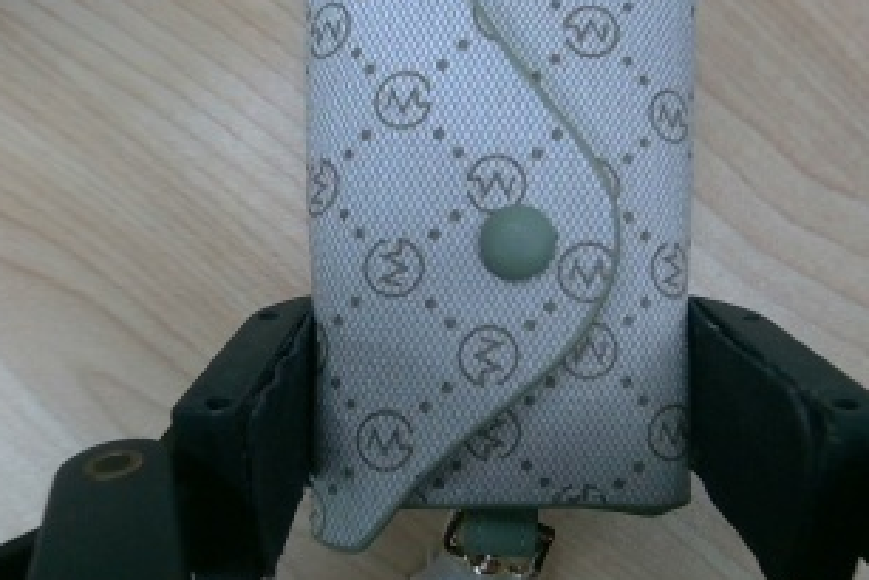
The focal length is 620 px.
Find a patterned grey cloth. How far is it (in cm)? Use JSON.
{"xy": [502, 66], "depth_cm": 8.3}
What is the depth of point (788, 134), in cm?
12.7
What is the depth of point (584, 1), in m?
0.084
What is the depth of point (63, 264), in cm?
12.4
